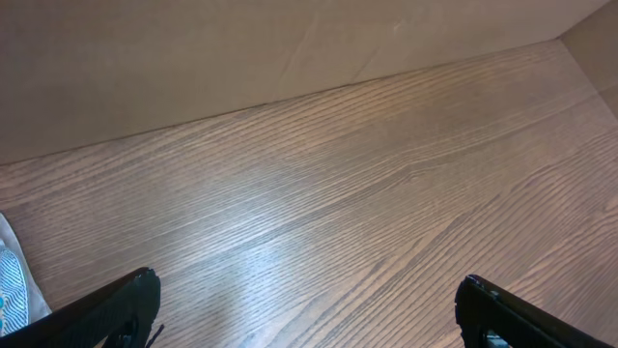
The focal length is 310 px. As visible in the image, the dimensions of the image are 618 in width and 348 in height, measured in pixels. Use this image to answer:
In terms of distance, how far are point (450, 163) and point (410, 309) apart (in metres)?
0.244

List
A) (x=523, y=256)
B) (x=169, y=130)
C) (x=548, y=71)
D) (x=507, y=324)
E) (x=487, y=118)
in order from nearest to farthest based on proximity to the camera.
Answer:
(x=507, y=324), (x=169, y=130), (x=523, y=256), (x=487, y=118), (x=548, y=71)

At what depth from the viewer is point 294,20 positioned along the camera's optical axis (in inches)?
11.05

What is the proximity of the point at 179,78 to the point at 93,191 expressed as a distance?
0.156 metres

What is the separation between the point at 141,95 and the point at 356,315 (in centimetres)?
33.5

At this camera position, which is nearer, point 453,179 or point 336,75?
point 336,75

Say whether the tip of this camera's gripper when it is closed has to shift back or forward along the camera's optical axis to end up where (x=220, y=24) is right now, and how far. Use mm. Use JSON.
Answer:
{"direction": "forward", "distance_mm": 150}

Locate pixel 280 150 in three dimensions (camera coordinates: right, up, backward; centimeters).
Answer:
(-3.9, 3.3, -41.8)

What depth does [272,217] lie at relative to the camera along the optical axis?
384 millimetres

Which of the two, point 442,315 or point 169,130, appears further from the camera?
point 442,315

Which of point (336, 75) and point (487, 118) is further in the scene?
point (487, 118)

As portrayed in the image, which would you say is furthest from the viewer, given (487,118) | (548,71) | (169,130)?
(548,71)

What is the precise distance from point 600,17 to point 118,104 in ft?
3.243

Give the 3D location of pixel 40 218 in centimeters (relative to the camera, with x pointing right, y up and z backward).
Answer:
(-26.5, -4.3, -30.4)

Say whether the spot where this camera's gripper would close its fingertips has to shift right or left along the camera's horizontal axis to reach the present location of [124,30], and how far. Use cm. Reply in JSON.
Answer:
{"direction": "left", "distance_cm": 12.5}

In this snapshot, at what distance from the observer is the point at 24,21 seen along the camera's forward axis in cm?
17.6

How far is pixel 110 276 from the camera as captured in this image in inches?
12.11

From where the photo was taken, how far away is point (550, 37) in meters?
0.753

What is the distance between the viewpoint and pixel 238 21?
250 millimetres

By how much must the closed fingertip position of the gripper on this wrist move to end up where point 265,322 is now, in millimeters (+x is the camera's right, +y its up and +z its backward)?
(-48, -127, -245)

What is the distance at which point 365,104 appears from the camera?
49.6 centimetres

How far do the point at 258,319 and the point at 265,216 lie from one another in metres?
0.115

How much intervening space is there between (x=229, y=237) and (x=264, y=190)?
7.0 centimetres

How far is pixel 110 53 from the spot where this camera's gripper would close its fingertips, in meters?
0.228

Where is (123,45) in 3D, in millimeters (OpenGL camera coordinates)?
(-134, 92, -223)

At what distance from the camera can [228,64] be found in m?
0.301

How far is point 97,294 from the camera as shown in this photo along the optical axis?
7.3 cm
